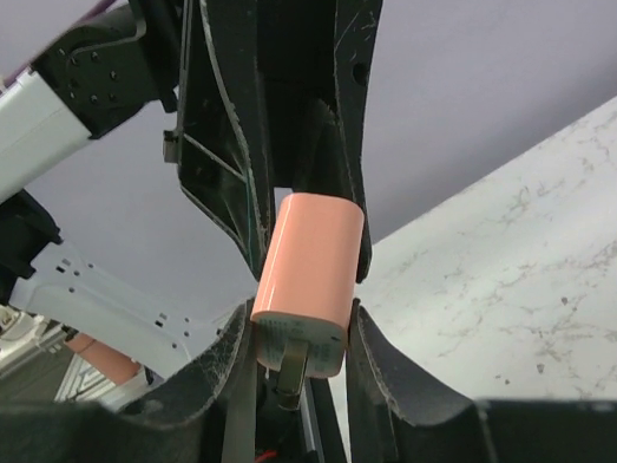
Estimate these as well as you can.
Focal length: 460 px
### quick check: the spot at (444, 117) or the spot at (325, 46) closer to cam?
the spot at (325, 46)

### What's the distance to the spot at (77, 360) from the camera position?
about 107.3 centimetres

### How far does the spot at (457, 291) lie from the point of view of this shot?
about 57.3 centimetres

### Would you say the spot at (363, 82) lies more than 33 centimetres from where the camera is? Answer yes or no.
no

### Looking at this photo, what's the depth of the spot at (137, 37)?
about 25.7 centimetres

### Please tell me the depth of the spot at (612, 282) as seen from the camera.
about 46.1 centimetres

